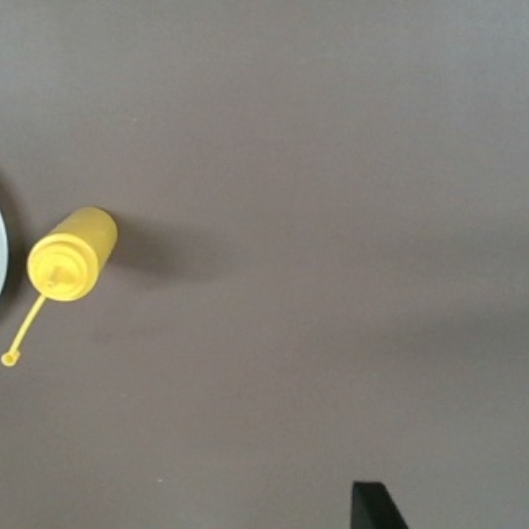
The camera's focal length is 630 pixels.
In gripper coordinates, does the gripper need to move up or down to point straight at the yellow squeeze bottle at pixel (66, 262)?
Move the gripper up.
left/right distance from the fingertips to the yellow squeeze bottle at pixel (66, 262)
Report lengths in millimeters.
84mm to the left or so.
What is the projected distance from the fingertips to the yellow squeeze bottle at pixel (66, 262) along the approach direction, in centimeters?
Estimated 26.1cm.
